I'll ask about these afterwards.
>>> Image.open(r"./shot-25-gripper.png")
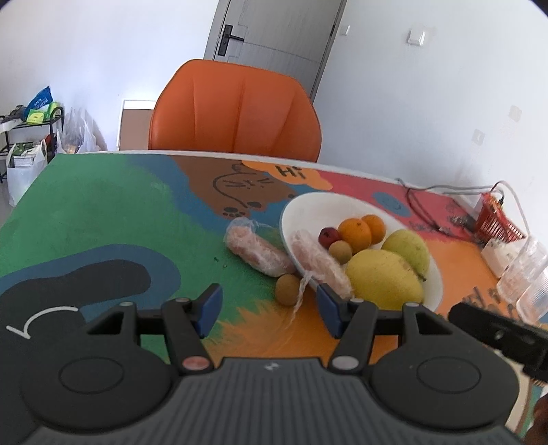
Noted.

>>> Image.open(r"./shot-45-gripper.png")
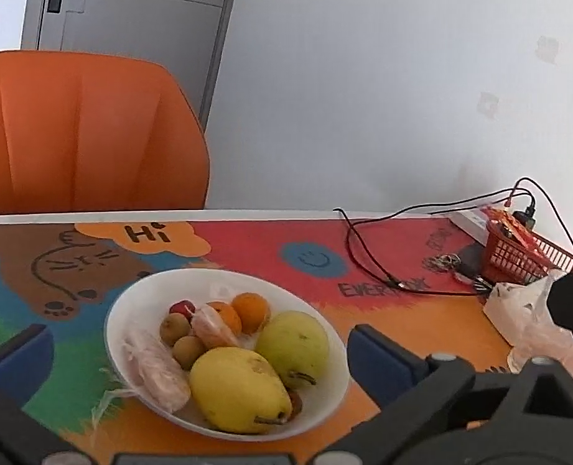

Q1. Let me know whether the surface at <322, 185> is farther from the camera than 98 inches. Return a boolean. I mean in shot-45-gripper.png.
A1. false

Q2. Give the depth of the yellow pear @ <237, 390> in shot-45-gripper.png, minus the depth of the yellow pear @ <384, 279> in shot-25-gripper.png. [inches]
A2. 3.8 inches

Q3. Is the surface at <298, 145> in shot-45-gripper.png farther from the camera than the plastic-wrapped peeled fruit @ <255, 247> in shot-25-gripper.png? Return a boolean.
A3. true

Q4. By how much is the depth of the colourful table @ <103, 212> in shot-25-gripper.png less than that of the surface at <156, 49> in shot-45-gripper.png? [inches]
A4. 61.8 inches

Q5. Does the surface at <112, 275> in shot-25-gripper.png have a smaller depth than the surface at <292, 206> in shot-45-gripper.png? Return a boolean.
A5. true

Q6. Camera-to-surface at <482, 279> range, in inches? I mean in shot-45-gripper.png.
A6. 28.1 inches

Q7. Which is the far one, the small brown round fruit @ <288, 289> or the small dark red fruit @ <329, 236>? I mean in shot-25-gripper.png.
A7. the small dark red fruit

